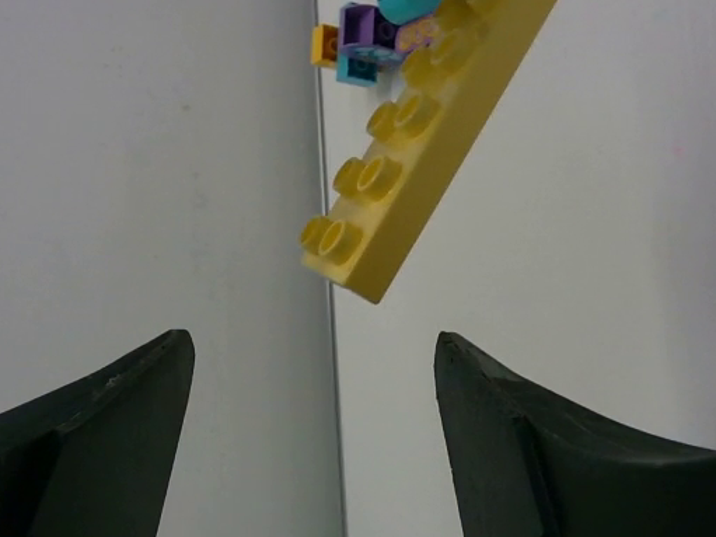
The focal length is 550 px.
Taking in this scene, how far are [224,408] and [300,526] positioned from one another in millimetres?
157

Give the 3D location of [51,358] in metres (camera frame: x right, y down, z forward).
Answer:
(-0.294, 0.086, 0.506)

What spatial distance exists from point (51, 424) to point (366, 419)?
1.501 feet

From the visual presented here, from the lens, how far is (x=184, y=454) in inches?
21.63

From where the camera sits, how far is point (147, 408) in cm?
11.5

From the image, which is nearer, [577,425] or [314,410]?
[577,425]

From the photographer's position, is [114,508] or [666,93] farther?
[666,93]

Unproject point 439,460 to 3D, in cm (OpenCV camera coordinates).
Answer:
(6.3, 15.0, 42.6)

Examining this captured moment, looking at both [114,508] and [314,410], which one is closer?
[114,508]

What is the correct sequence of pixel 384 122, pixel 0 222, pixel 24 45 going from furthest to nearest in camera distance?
1. pixel 24 45
2. pixel 0 222
3. pixel 384 122

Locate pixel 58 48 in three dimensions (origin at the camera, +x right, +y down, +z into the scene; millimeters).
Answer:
(-310, -227, 553)

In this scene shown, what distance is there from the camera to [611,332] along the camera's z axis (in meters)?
0.30

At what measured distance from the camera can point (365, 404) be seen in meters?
0.52

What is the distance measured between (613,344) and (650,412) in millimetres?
39

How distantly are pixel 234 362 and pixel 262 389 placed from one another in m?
0.04

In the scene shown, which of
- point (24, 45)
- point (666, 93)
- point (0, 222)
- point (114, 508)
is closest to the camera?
point (114, 508)

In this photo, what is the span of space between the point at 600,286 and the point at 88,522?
287mm

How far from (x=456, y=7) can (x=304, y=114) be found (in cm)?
56.9

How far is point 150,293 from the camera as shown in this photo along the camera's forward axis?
56.0 cm

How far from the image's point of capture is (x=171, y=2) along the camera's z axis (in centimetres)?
61.9

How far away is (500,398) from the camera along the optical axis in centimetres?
9.6

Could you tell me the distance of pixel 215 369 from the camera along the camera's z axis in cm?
57.8

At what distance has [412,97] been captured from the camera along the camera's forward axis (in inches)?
4.89
